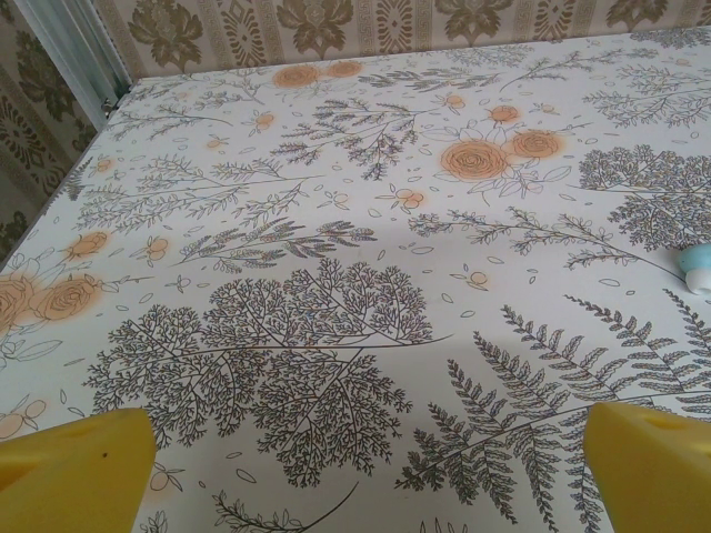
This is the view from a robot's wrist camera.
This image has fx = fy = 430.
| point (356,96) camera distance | 13.1 inches. |
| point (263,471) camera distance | 6.3 inches. |
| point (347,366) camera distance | 7.3 inches. |
